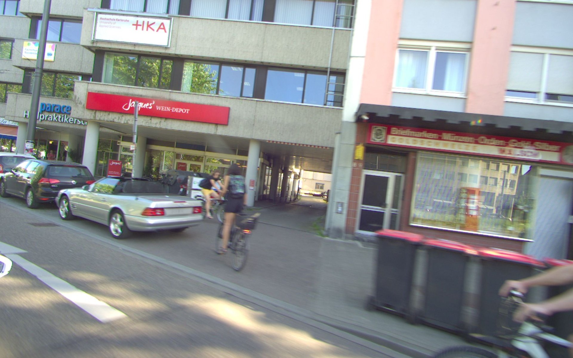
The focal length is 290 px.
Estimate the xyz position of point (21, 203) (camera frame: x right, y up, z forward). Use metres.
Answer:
(-8.74, -0.51, 9.67)

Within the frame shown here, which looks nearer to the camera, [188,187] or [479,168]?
[479,168]

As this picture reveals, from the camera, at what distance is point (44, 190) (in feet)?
28.6

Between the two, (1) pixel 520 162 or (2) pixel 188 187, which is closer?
(1) pixel 520 162

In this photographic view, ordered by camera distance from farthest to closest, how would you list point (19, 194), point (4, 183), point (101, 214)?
1. point (4, 183)
2. point (19, 194)
3. point (101, 214)

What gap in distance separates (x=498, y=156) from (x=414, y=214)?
284 cm

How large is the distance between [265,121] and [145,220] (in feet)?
33.4

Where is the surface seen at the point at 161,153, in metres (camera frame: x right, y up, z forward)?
(-11.34, 2.90, 26.46)

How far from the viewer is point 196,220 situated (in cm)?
711

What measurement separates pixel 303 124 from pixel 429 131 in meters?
7.34

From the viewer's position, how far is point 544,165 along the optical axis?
27.9 ft

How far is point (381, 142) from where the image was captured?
9.00 metres

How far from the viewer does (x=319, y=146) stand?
15.2 m

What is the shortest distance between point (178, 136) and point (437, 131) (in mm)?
14645

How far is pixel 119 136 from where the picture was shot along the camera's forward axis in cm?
2252

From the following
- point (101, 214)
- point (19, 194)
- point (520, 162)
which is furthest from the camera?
point (19, 194)

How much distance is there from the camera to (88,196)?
23.6 feet

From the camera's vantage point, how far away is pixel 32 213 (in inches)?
325

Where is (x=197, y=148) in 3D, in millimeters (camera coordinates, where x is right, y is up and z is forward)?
(-6733, 2776, 21940)

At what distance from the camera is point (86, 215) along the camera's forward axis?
732 centimetres

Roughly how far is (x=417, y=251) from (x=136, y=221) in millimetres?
5388

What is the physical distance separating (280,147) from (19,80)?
88.6ft
